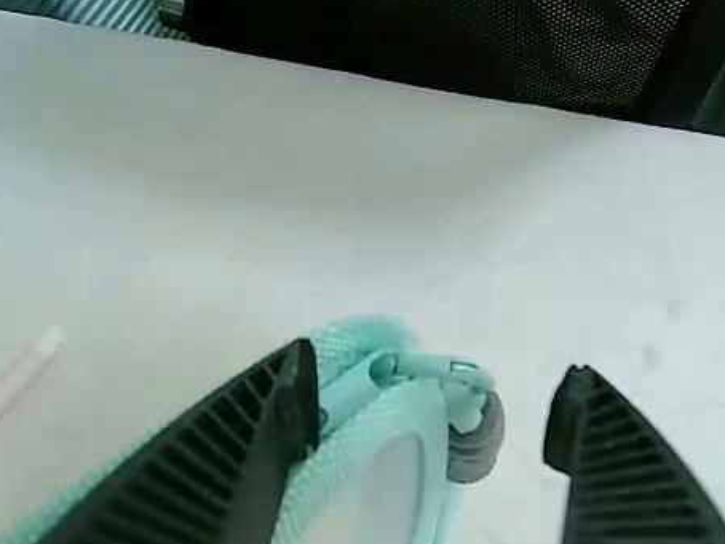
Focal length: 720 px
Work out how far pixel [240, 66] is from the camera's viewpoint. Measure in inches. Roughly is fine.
14 inches.
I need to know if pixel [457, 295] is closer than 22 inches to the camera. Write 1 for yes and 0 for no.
1
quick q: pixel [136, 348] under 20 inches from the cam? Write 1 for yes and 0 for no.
1
